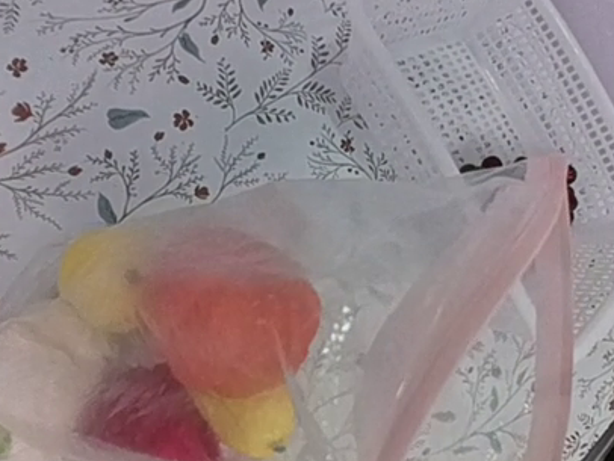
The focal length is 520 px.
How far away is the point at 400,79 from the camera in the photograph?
13.79 inches

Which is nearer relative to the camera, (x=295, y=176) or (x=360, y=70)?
(x=360, y=70)

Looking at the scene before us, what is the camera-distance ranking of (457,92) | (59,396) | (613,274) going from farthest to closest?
(457,92) > (613,274) > (59,396)

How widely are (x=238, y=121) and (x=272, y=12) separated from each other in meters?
0.122

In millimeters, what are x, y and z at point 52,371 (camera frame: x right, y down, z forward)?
(-135, 71, 242)

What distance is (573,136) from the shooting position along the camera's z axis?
50.0 centimetres

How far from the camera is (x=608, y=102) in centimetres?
46.4

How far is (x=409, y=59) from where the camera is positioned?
19.62 inches

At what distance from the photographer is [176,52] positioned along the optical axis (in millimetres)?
403

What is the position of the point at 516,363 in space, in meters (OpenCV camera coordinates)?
(0.179, 0.114, 0.408)

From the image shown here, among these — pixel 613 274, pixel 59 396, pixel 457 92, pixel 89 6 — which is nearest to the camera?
pixel 59 396

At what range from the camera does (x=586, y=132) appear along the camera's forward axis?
48.7 cm

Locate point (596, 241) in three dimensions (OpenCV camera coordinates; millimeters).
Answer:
(299, 8, 477)

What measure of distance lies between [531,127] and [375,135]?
21.4cm

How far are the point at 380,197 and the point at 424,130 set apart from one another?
0.285 ft

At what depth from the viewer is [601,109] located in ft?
1.531

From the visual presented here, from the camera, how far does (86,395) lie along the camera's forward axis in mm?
253

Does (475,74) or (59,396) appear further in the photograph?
(475,74)

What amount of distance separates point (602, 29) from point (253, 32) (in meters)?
0.470

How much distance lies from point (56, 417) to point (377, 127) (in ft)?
1.065

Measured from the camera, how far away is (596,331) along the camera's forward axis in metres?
0.367

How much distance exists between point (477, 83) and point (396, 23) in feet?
0.456

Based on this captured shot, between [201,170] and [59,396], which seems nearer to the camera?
[59,396]
